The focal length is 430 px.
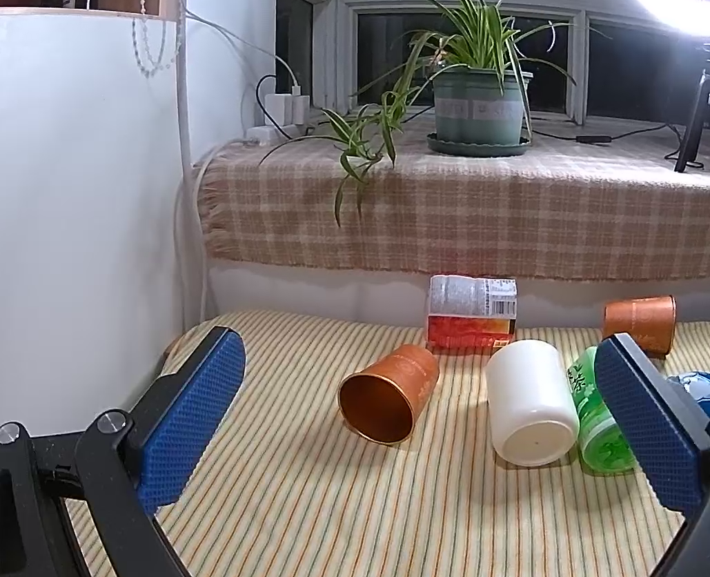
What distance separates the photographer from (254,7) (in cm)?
60.1

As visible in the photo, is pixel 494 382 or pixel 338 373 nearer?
pixel 494 382

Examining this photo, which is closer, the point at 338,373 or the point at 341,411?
the point at 341,411

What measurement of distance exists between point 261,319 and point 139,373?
7.13 inches

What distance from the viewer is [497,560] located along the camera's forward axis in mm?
241

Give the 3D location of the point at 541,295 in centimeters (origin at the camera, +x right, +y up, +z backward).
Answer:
(23.0, -1.4, -49.6)

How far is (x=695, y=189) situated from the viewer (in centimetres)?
38.7

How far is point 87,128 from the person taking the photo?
35.0cm

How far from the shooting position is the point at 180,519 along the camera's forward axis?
11.07 inches

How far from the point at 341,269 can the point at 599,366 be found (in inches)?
17.83

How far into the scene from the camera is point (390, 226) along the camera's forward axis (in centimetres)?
49.8

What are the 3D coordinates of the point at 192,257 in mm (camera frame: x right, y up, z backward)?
(-227, 36, -565)

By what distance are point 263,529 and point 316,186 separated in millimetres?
373

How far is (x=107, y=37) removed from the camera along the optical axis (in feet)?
1.10

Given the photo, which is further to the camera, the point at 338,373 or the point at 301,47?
the point at 301,47

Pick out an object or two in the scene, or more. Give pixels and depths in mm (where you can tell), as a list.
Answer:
- orange cup (389, 395)
- tripod (708, 96): 391 mm
- green cup (600, 415)
- potted plant (479, 108): 499 mm
- white cabinet (20, 192)
- striped table cloth (414, 537): 270 mm

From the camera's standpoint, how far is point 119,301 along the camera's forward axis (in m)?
0.44
